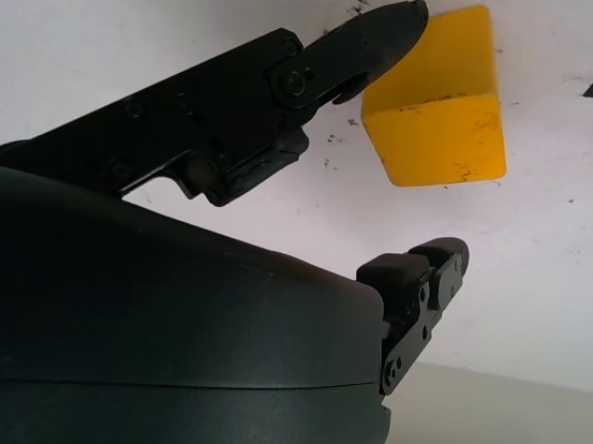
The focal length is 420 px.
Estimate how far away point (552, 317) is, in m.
0.422
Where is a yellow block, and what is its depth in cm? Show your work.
Location: (436, 112)
Edges: (361, 105), (497, 91)
Span in pixels = sqrt((497 - 361)**2 + (105 - 91)**2) = 137 px
True span ~ 4.5 cm
Distance = focal length * true span / span in pixels = 420 * 4.5 / 137 = 13.8 cm
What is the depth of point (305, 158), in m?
0.253
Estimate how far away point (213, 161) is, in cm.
8.2
